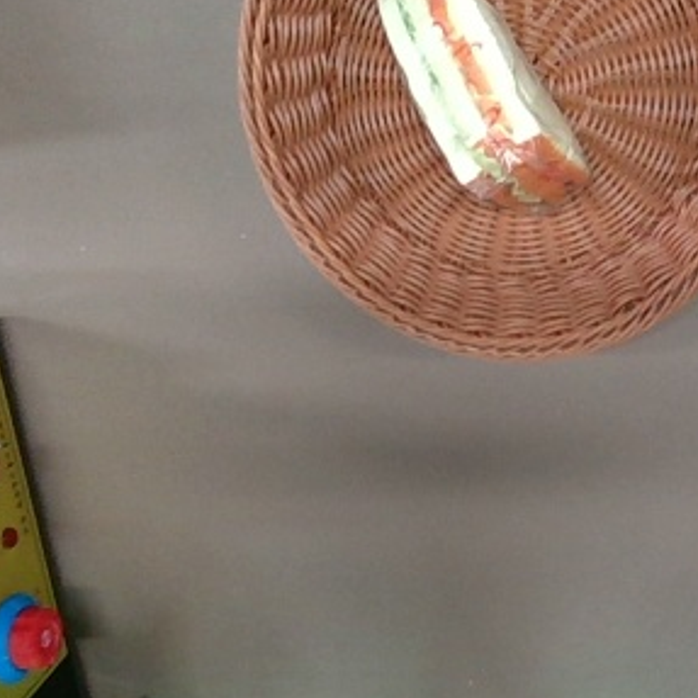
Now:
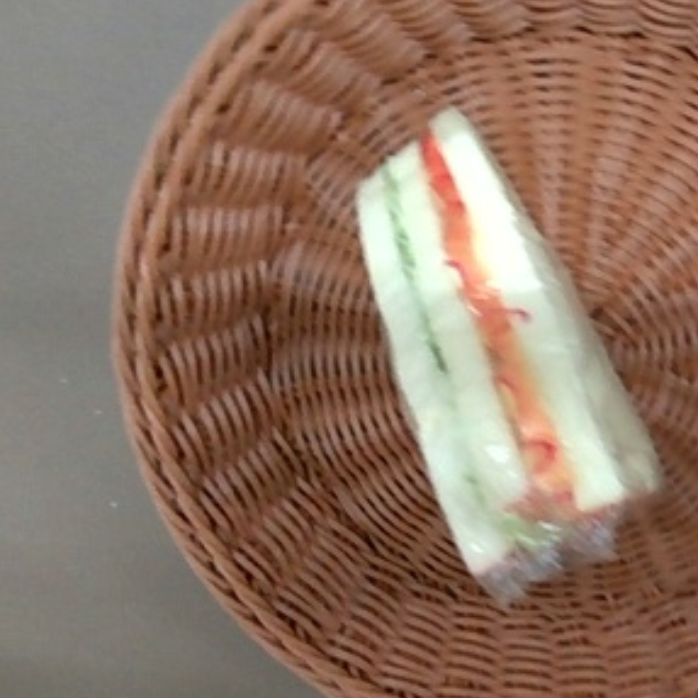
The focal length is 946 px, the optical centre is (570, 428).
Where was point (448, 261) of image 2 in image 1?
[434, 22]
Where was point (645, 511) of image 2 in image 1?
[584, 196]
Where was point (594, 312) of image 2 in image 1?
[534, 60]
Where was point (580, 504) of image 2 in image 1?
[516, 140]
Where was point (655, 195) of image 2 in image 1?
out of view
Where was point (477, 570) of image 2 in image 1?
[464, 183]
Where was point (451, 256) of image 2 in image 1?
[435, 19]
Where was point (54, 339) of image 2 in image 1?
[196, 124]
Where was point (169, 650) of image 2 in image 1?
[289, 334]
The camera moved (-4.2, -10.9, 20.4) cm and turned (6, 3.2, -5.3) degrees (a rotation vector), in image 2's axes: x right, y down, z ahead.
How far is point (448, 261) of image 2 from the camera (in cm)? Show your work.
In image 1: (434, 22)
Lens distortion: small
With the camera's turn undone = (434, 22) rotated by (-6, -3.2, 5.3) degrees = (419, 119)
Disparity in y = 119 − 261 = -142 px
Pixels from centre = 119 − 428 = -309 px
Depth = (focal length × move down − pixels from centre × move ahead) / disparity = (946 × (-10.9) − (-309) × 20.4) / (-142) = (-10311.4 − (-6303.6)) / (-142) = -4007.8 / (-142) = 28.2 cm
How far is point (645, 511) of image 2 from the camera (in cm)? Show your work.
In image 1: (584, 196)
Lens distortion: small
With the camera's turn undone = (584, 196) rotated by (-6, -3.2, 5.3) degrees = (548, 298)
Disparity in y = 298 − 511 = -213 px
Pixels from centre = 298 − 428 = -130 px
Depth = (focal length × move down − pixels from centre × move ahead) / disparity = (946 × (-10.9) − (-130) × 20.4) / (-213) = (-10311.4 − (-2652)) / (-213) = -7659.4 / (-213) = 36.0 cm
